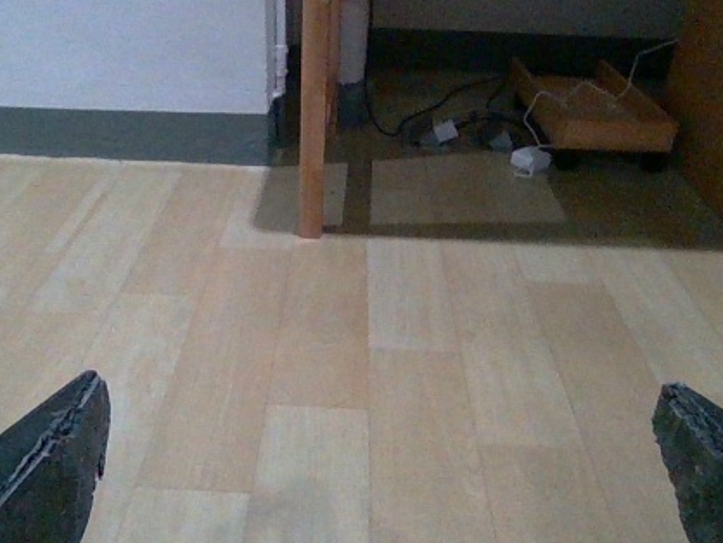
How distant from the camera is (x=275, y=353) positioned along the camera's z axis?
35.49 inches

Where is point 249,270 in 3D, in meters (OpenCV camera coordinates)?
(-0.174, -0.002, 1.066)

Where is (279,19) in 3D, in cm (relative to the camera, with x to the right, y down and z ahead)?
(-14.3, -43.6, 118.0)

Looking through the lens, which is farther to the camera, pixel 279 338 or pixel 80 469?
pixel 279 338

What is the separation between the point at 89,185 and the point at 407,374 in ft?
2.450

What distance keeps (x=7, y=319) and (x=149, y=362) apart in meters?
0.229

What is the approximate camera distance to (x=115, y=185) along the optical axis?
4.185 feet

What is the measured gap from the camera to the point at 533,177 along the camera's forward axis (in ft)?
4.721

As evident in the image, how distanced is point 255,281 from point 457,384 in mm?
349

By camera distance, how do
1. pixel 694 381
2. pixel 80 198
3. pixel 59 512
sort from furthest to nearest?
pixel 80 198 > pixel 694 381 > pixel 59 512

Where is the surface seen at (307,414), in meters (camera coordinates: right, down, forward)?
(-0.065, 0.168, 0.814)

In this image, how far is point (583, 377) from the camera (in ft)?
2.961

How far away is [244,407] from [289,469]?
0.355ft

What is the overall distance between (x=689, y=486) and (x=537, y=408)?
783 millimetres

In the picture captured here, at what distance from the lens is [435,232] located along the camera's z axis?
3.955ft

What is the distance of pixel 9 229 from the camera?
3.700ft

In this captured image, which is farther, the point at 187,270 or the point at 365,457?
the point at 187,270

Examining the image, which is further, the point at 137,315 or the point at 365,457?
the point at 137,315

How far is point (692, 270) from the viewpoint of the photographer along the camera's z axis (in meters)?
1.151

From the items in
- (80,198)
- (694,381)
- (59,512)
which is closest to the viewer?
(59,512)

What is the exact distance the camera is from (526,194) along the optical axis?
1.361 m

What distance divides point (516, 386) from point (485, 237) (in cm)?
37.7

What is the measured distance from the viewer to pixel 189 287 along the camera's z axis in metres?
1.015
